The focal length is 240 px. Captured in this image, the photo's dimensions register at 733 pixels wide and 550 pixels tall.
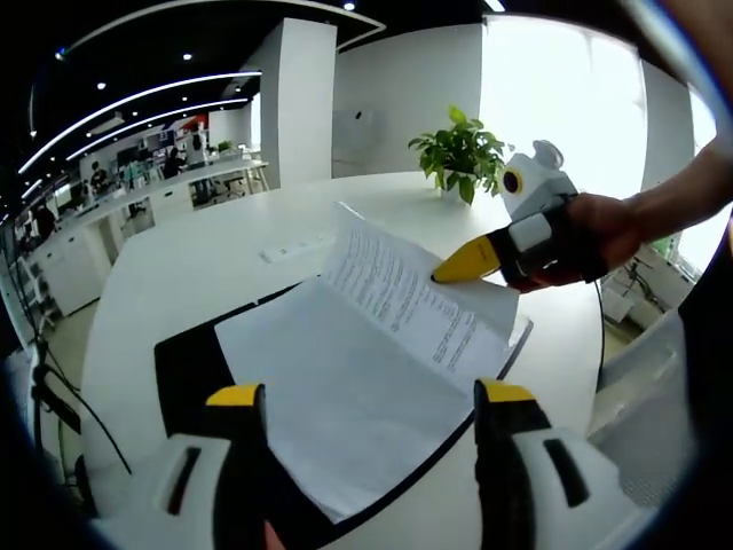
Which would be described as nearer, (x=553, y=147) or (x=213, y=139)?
(x=553, y=147)

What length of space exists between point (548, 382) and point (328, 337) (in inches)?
11.57

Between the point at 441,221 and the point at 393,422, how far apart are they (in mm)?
585

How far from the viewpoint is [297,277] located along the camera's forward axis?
400 mm

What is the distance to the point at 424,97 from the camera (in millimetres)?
2210

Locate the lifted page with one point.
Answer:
(401,291)

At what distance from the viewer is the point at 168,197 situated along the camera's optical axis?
1.479m

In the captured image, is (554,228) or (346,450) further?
(346,450)

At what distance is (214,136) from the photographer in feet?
16.013

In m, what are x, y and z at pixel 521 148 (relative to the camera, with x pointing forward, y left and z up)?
(1.780, -1.484, 1.232)

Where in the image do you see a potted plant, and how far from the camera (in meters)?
[460,148], 0.740 meters

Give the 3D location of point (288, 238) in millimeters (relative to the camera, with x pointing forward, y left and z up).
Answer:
(531, 188, 82)

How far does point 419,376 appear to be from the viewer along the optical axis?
240 millimetres

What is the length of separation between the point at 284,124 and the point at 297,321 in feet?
8.860

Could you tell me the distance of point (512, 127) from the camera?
1.746 m

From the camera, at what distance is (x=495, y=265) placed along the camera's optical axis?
0.156m

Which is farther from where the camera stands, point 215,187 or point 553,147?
point 215,187

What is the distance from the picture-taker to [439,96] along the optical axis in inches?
82.50

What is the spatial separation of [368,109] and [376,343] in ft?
11.170
